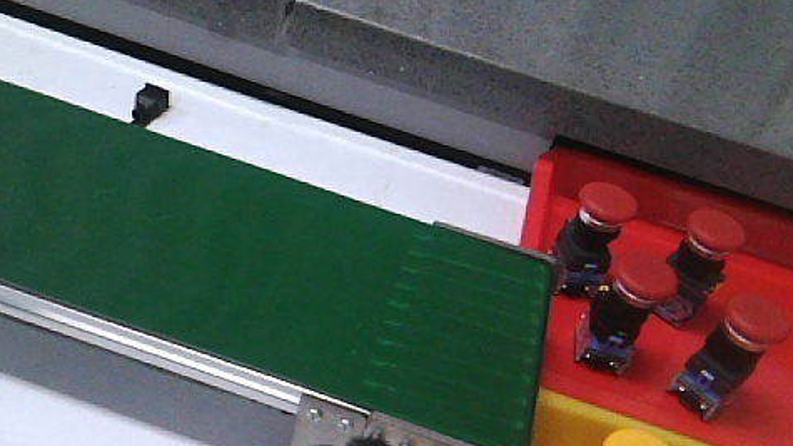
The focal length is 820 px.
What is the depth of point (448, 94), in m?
0.62
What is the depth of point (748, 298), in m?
0.48
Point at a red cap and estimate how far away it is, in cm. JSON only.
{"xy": [606, 202], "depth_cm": 52.5}
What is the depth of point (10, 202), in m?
0.44
